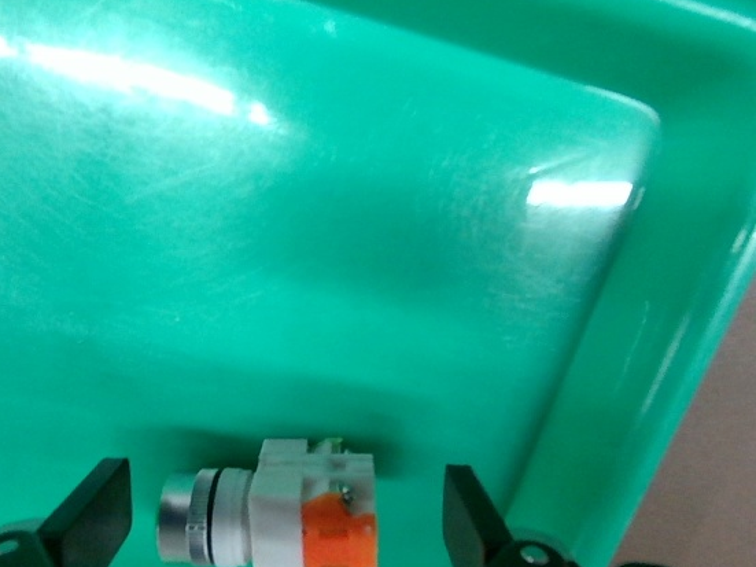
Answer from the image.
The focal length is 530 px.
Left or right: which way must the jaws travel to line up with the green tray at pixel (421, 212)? Right.
